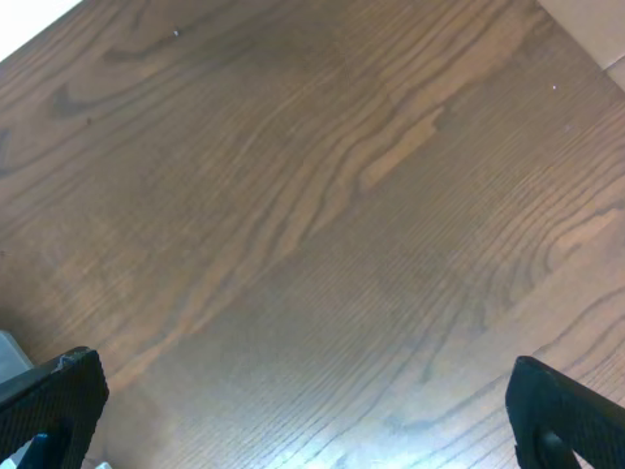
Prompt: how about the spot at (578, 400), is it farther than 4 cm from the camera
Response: yes

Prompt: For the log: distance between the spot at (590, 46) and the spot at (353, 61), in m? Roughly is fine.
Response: Straight line: 0.25 m.

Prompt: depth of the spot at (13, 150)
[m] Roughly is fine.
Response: About 0.42 m.

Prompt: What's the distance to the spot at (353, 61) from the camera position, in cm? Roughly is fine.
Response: It's roughly 44 cm from the lens.

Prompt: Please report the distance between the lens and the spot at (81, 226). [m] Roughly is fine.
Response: I'd estimate 0.42 m.

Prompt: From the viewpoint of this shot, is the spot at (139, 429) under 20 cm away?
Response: no

